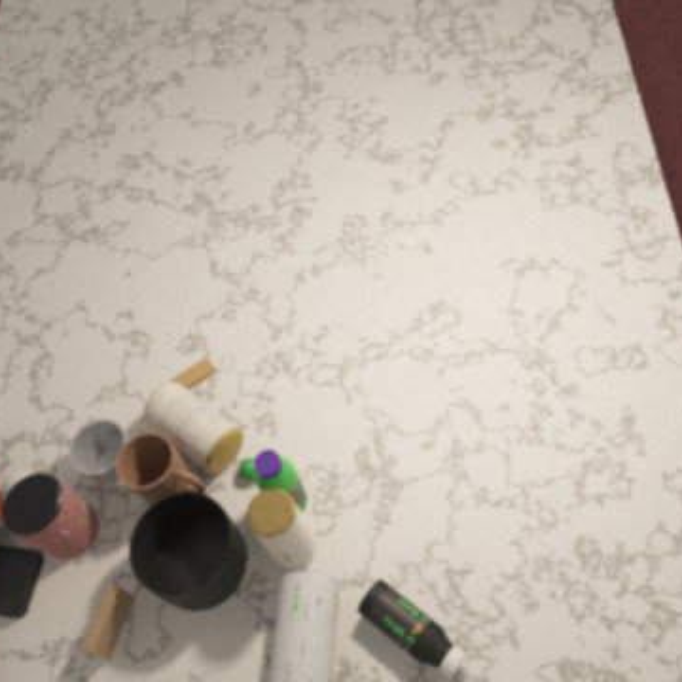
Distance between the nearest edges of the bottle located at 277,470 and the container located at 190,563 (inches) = 1.7
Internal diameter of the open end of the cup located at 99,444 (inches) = 2.7
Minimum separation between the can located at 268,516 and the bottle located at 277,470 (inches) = 0.3
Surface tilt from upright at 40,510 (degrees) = 89
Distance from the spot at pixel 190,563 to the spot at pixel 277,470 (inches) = 7.4
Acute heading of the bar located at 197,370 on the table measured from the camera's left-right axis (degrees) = 35
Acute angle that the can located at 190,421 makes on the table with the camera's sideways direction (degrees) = 38
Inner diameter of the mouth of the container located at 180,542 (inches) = 4.5
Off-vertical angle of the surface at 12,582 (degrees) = 89
